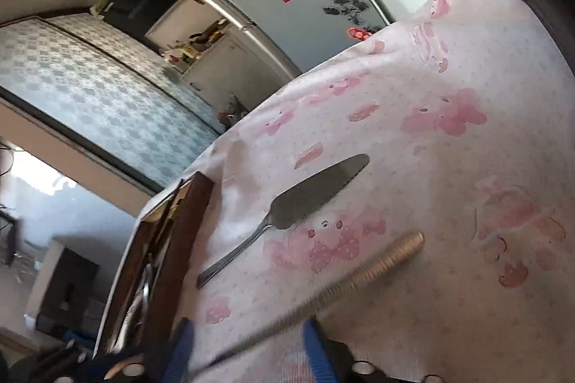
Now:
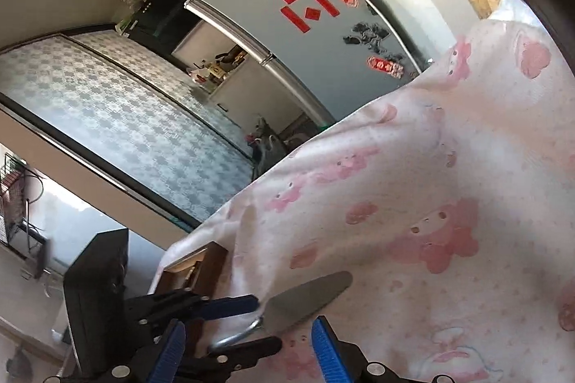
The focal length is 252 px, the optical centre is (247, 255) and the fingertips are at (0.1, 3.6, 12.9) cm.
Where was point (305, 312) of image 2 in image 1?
[321, 199]
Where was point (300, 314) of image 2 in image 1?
[315, 203]
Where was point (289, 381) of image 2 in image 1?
[317, 274]
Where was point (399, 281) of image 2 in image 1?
[421, 146]
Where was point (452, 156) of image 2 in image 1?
[443, 63]
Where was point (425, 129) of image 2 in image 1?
[414, 50]
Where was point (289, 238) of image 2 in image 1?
[287, 149]
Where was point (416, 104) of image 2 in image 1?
[403, 35]
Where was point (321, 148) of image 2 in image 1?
[310, 81]
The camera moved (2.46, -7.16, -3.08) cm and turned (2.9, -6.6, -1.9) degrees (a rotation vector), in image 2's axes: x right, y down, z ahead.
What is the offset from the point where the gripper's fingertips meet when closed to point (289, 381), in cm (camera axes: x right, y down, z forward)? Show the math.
Match in image 1: (317, 274)
Lens distortion: too large to triangulate
Estimated depth ≈ 16.2 cm
Right of the camera ≈ 3.0 cm
Down from the camera ≈ 9.0 cm
Offset = (right, down, depth) − fingertips = (3.0, 9.0, 16.2) − (0.1, 3.6, 12.9) = (2.9, 5.4, 3.3) cm
Between the fingers? no
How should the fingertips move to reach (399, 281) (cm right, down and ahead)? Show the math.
Match in image 1: (421, 146)
Lens distortion: too large to triangulate
Estimated depth ≈ 13.6 cm
Right of the camera ≈ 9.5 cm
Down from the camera ≈ 1.7 cm
Offset = (right, down, depth) − fingertips = (9.5, 1.7, 13.6) − (0.1, 3.6, 12.9) = (9.4, -1.9, 0.7) cm
Between the fingers? no
